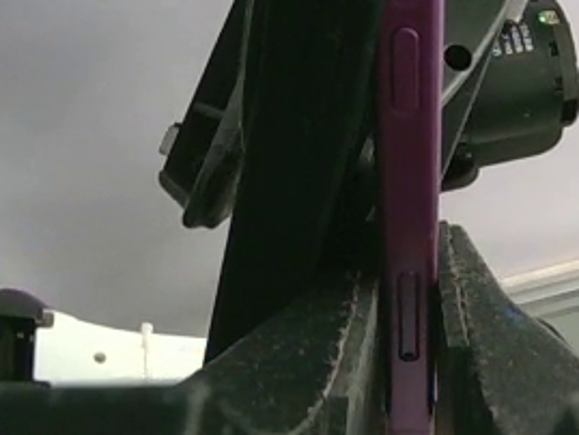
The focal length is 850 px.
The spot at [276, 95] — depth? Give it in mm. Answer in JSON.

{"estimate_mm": 102}

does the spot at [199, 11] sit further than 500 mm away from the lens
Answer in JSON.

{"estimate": true}

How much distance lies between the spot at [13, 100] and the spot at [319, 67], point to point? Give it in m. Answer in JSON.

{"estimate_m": 0.673}

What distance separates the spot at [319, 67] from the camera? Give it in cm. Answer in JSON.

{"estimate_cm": 9.9}

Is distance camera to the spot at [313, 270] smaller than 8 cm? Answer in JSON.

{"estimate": false}

